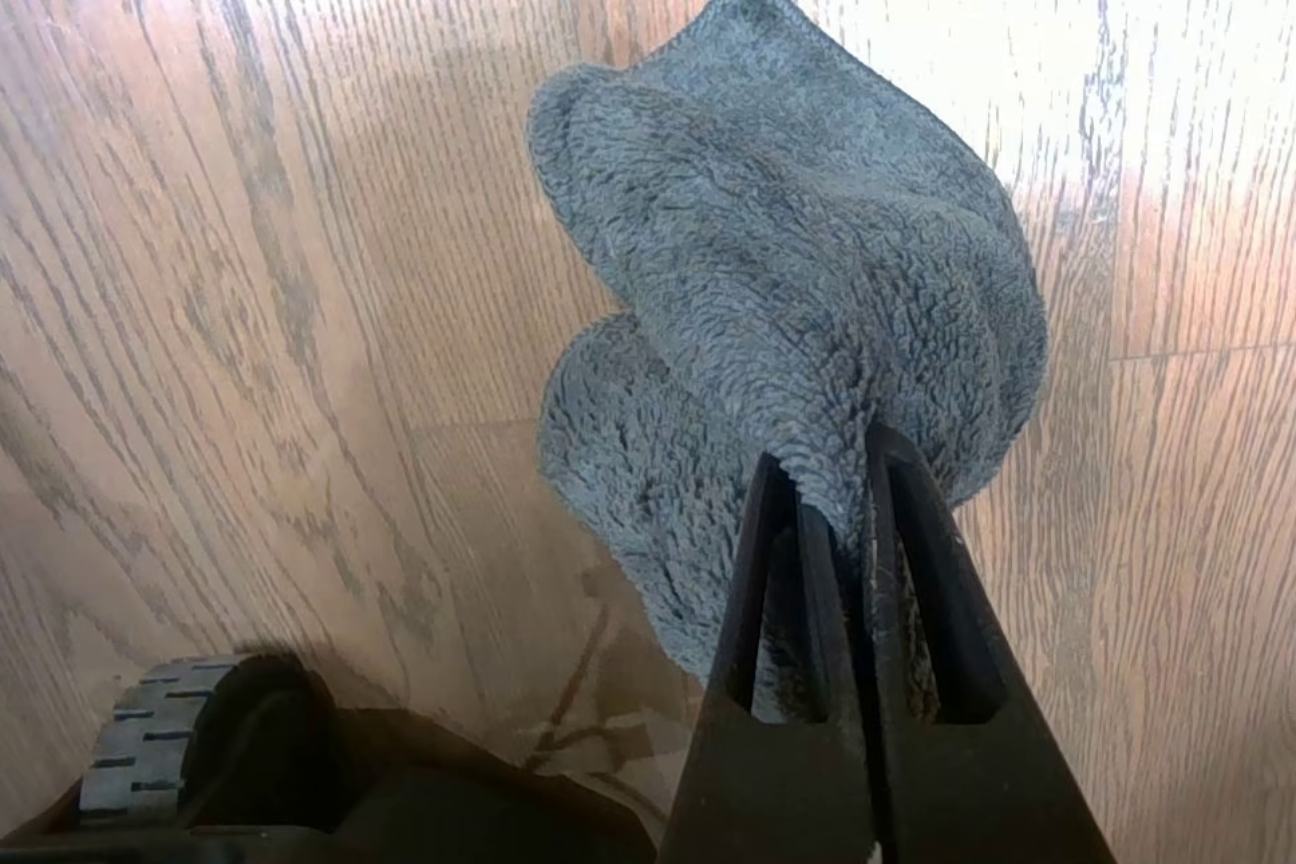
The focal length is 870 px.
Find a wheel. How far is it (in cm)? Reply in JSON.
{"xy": [185, 714], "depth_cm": 43.6}
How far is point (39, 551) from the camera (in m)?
0.502
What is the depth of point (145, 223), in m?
0.429
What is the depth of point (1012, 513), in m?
0.499
